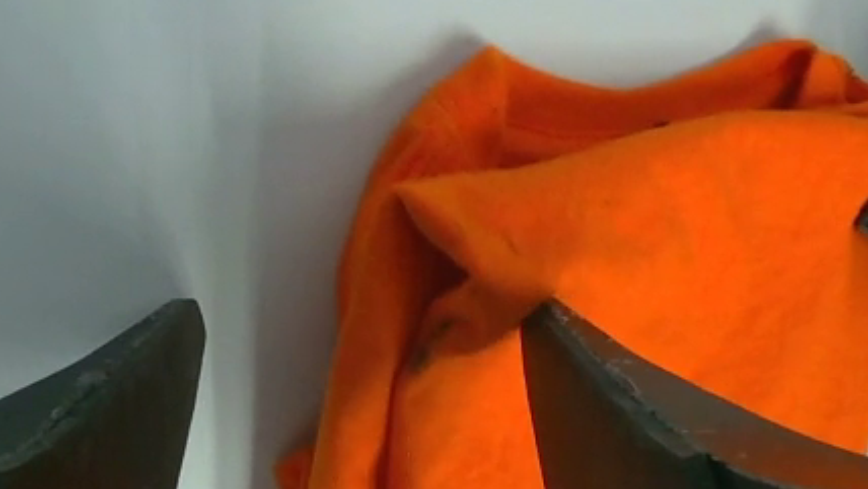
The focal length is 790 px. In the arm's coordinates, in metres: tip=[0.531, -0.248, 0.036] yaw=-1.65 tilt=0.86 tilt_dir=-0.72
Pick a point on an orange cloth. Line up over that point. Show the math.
Orange cloth: pixel (684, 212)
Where the gripper would land: (295, 288)
Offset right in the image ≈ 0.098 m
Offset up in the image ≈ 0.009 m
Image right, in the arm's axes = (cos(yaw), sin(yaw)) = (cos(-1.65), sin(-1.65)) = (-0.079, -0.997)
Image up, in the arm's axes = (-sin(yaw), cos(yaw)) = (0.997, -0.079)
Move = offset right × image right + offset up × image up = 0.098 × (-0.079, -0.997) + 0.009 × (0.997, -0.079) = (0.001, -0.098) m
New position = tip + move = (0.531, -0.248) + (0.001, -0.098) = (0.532, -0.346) m
Distance to move = √(0.001² + (-0.098)²) = 0.098 m
Lined up already (within 0.02 m)? 0.098 ≥ 0.02, so no
